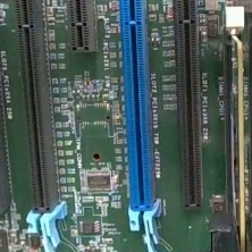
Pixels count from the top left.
Range to point x=7, y=56? Reply in plain English. About 19.2 cm from the camera.
Point x=69, y=223 closer than 30 cm to the lens? Write 1 for yes and 0 for no. 1
How far off is point x=216, y=79 from whoever took this picture? Reply in plain English. 17.9 cm, roughly.
Depth estimate for point x=46, y=65, please. Reply in plain English. Close to 18.9 cm.
Is point x=50, y=150 less than 9 cm out from the lens? Write 1 for yes and 0 for no. 0
